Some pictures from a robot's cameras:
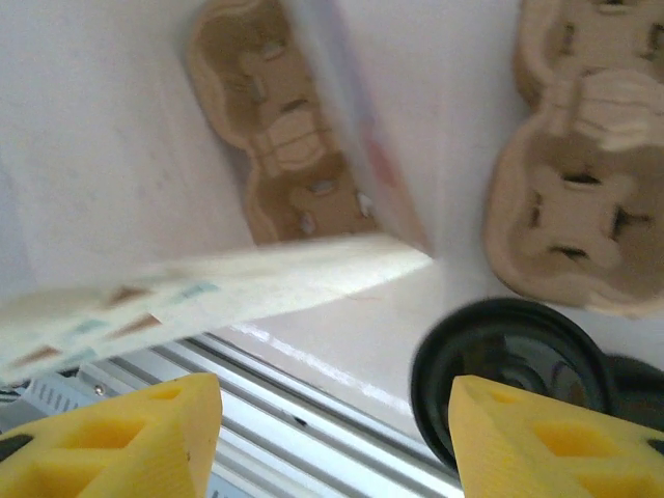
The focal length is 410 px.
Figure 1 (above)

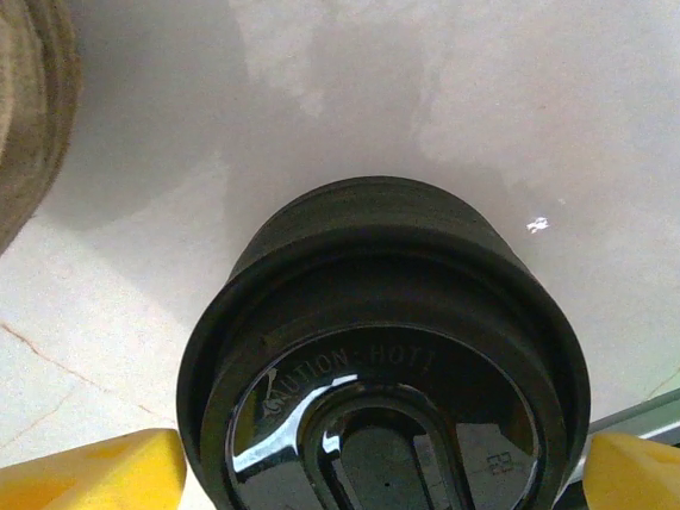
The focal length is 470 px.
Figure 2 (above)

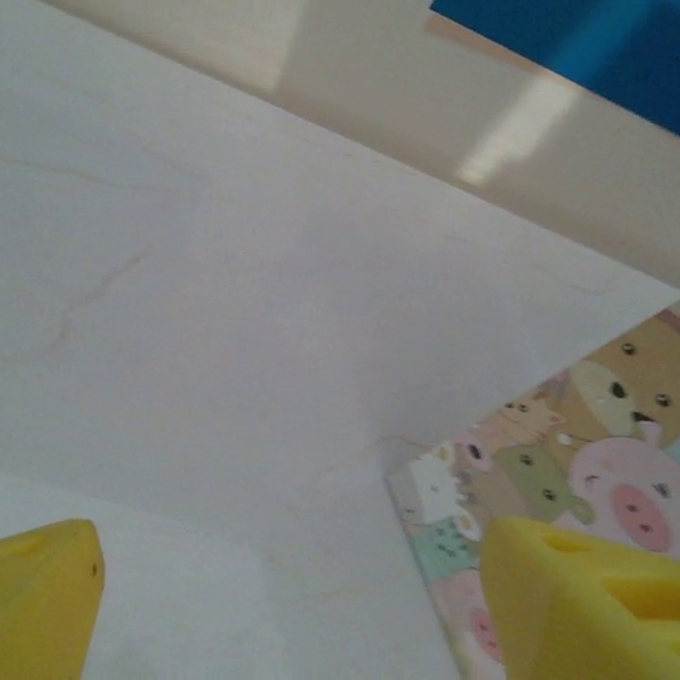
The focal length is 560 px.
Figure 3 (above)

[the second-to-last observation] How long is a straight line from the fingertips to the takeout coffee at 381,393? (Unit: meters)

0.016 metres.

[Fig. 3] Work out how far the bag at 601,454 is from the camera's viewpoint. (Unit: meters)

0.225 metres.

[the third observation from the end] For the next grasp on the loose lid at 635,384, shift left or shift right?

Right.

